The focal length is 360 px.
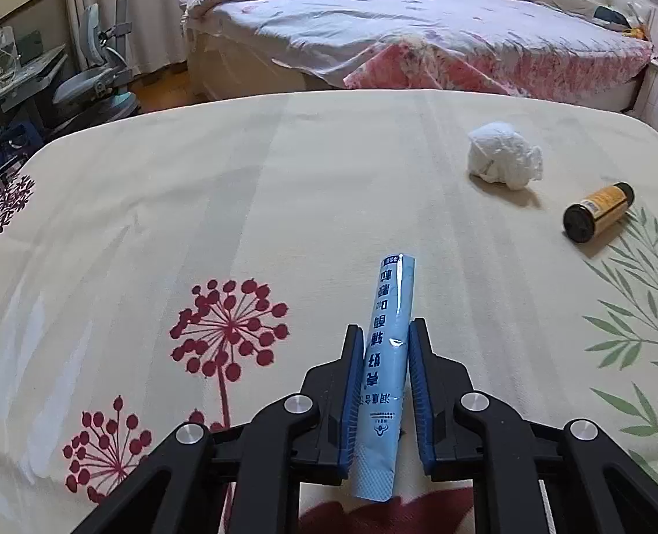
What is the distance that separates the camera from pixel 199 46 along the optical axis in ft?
4.951

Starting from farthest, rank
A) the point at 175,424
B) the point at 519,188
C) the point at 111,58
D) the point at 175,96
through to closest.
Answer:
the point at 175,96 > the point at 111,58 > the point at 519,188 > the point at 175,424

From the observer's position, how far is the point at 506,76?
58.8cm

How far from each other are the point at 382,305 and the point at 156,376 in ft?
0.340

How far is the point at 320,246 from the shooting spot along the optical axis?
18.3 cm

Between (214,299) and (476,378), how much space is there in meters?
0.123

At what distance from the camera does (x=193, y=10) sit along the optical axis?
1092 millimetres

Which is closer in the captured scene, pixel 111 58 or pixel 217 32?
pixel 217 32

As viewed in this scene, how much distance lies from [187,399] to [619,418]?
0.184 meters

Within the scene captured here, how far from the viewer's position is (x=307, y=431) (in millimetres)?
75

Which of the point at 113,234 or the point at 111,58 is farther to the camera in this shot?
the point at 111,58

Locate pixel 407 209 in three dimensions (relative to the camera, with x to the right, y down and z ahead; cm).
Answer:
(4.4, -3.3, 19.8)

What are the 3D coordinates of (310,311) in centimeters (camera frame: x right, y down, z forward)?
(-0.9, 2.0, 15.9)

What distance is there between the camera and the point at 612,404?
11.0 cm

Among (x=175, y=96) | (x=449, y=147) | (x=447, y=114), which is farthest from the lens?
(x=175, y=96)

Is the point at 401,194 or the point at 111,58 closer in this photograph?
the point at 401,194

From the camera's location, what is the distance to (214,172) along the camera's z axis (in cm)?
23.4

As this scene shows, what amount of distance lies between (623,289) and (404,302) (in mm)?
136

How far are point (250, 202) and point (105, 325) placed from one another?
0.112 m

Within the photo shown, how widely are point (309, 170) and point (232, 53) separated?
110.1 cm

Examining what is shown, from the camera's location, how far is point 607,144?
0.797 feet

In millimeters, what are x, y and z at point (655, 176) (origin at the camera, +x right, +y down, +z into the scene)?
(289, -79, 211)

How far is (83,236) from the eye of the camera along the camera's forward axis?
203 millimetres
